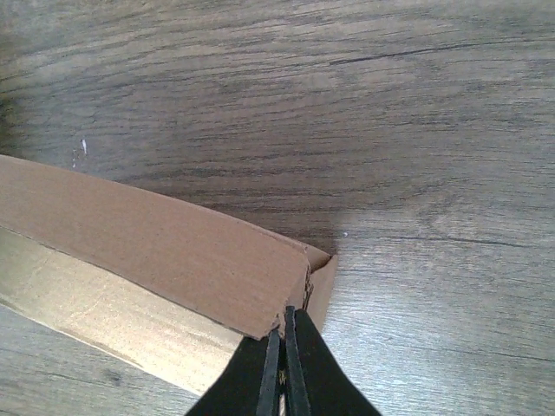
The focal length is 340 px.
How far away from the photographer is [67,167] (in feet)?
0.852

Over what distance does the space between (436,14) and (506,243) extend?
5.09 inches

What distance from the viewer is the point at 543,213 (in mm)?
171

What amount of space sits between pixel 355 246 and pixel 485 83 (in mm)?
111

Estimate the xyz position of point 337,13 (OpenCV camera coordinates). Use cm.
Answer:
(3.7, -11.5, 19.9)

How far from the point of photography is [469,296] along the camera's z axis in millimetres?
181

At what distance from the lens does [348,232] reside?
7.85 inches

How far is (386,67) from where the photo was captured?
0.192m

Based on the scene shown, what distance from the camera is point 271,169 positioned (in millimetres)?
212

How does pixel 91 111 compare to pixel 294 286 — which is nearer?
pixel 294 286

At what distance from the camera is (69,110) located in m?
0.258

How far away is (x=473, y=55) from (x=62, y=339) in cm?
34.1

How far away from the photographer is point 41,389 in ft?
0.889

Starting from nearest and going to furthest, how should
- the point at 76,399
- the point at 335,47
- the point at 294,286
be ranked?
1. the point at 294,286
2. the point at 335,47
3. the point at 76,399

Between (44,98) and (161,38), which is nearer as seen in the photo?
(161,38)

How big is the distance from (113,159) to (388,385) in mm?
237

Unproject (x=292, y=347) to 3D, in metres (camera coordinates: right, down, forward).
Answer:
(0.004, 0.030, 0.072)

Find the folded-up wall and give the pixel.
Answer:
[156, 242]
